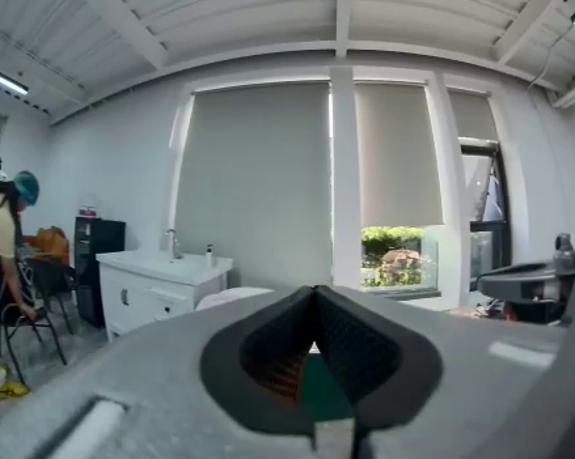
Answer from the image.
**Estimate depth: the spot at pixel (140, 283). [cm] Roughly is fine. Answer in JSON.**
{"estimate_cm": 124}

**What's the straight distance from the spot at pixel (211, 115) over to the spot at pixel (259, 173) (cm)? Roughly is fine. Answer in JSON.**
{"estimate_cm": 88}

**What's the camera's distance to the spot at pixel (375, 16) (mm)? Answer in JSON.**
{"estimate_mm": 971}

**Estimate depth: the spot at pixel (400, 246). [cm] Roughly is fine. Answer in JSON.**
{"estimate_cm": 171}

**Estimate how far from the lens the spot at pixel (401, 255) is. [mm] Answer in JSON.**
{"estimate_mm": 1714}

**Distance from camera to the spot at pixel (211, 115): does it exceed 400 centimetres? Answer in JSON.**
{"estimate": false}

